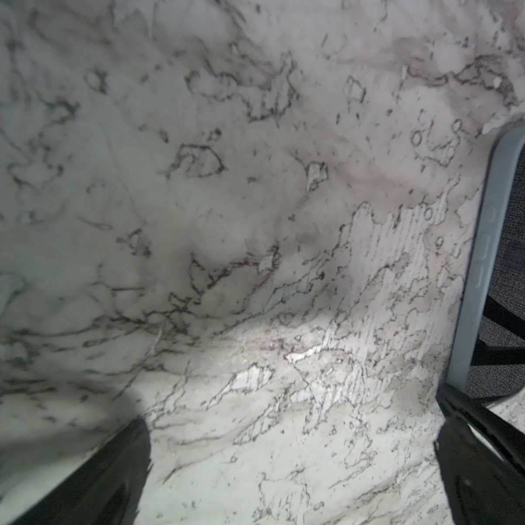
* **lateral move to align with the marble at (170,195) (mm; positive means right):** -33
* **Up/down to aim the gripper at the marble at (170,195) (camera frame):** up
